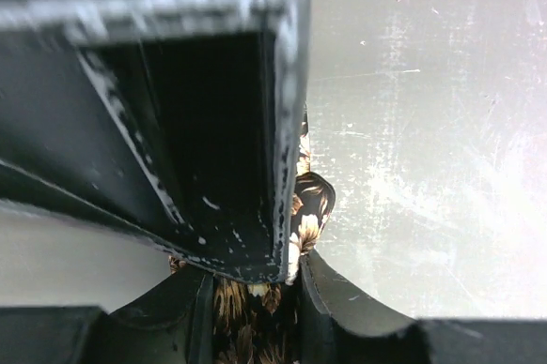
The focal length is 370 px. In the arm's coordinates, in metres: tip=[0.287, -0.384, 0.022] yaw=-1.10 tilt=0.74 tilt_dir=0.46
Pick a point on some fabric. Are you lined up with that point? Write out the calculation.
Fabric: pixel (256, 327)
Spot straight below the gripper: (260, 244)
Error right in the picture ≈ -0.001 m
Error up in the picture ≈ -0.014 m
Picture right, in the arm's axes = (cos(yaw), sin(yaw)) = (cos(-1.10), sin(-1.10)) = (0.454, -0.891)
Picture up, in the arm's axes = (-sin(yaw), cos(yaw)) = (0.891, 0.454)
Move = error right × picture right + error up × picture up = -0.001 × (0.454, -0.891) + (-0.014) × (0.891, 0.454) = (-0.013, -0.005) m
Target = tip + move = (0.287, -0.384) + (-0.013, -0.005) = (0.274, -0.389) m
Distance to move = √((-0.013)² + (-0.005)²) = 0.014 m
Lined up (within 0.02 m)? 0.014 < 0.02, so yes
